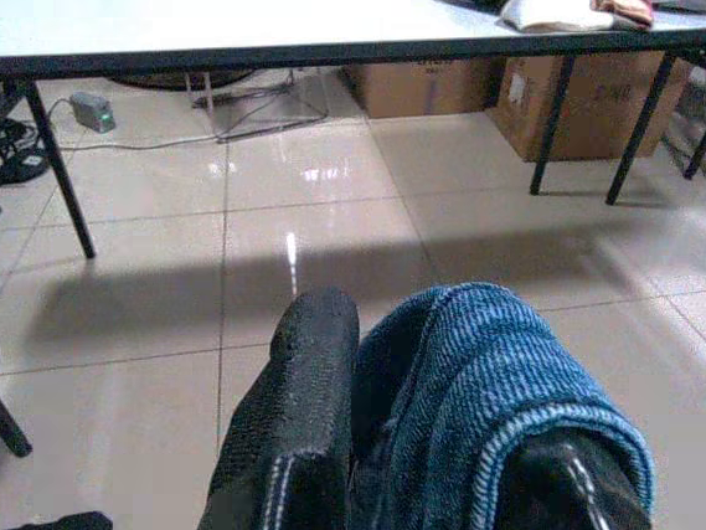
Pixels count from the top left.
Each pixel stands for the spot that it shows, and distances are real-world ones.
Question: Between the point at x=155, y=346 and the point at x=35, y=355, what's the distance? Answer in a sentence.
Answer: It comes to 0.240 metres.

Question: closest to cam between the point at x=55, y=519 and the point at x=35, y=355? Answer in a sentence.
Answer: The point at x=55, y=519 sits closer.

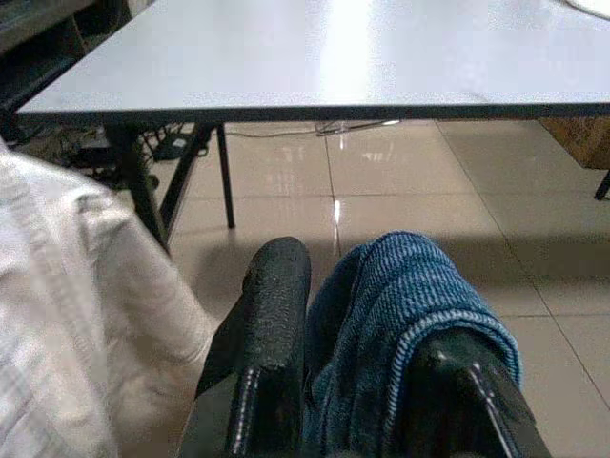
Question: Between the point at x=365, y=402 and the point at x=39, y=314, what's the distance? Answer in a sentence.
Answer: It comes to 0.174 metres.

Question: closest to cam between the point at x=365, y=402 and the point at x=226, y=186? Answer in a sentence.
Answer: The point at x=365, y=402 sits closer.

